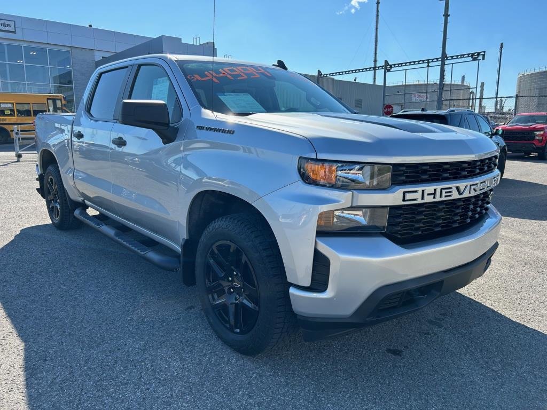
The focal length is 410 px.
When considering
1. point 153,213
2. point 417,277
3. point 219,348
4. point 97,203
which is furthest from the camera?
point 97,203

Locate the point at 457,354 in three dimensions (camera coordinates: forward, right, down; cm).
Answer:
(260, 116, 94)

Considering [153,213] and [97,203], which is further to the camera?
[97,203]

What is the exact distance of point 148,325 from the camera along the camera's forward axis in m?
2.92

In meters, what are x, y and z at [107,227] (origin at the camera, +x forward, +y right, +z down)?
(3.95, -1.59, 0.22)

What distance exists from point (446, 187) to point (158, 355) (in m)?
1.96

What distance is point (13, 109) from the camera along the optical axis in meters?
22.2

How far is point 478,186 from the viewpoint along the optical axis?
243 centimetres

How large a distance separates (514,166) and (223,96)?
13164 millimetres

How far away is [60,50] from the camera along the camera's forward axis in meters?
31.1

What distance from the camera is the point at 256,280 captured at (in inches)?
88.4

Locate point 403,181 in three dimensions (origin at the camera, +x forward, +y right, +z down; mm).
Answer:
(2053, 644, -118)

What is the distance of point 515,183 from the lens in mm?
9516

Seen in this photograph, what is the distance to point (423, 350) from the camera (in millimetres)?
2641

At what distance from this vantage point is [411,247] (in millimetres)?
2080

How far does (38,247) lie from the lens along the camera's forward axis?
4.57 meters

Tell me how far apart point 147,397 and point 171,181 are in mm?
1357

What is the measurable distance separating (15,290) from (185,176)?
1.99 meters

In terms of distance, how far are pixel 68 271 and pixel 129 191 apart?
1169 millimetres

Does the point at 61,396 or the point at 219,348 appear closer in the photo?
the point at 61,396

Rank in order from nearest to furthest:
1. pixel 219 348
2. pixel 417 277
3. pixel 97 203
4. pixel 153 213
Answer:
pixel 417 277, pixel 219 348, pixel 153 213, pixel 97 203

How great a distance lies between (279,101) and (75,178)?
2.52 meters

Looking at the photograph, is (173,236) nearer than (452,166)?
No
